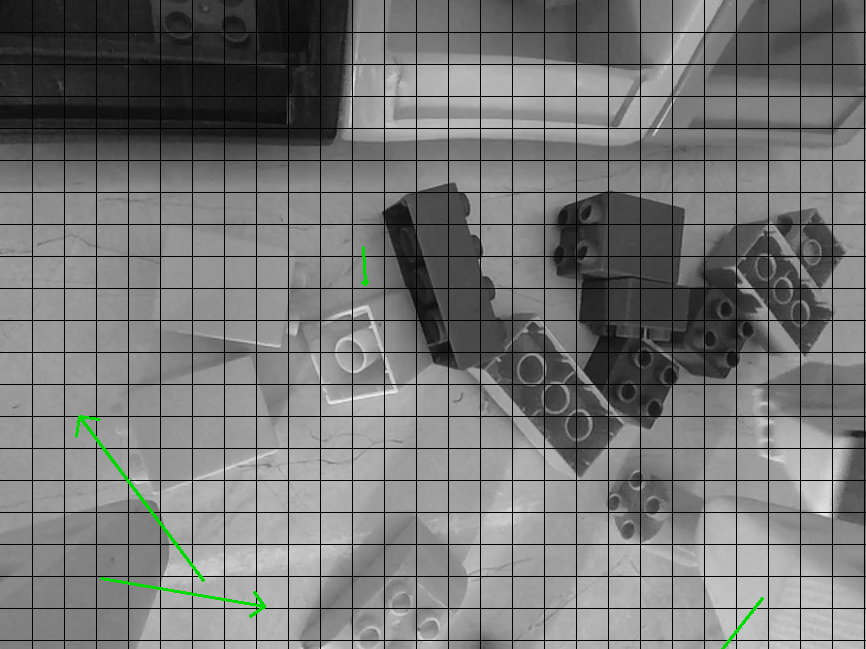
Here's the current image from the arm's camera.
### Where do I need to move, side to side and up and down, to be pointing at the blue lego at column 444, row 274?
0.6 cm right, then 0.7 cm up.

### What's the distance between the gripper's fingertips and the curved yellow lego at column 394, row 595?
11.5 cm.

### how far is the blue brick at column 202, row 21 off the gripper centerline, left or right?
7.1 cm left.

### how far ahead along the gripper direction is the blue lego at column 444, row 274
10.5 cm.

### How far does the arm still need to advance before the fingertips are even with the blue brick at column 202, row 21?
12.3 cm.

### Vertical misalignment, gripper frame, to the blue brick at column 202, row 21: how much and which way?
8.6 cm up.

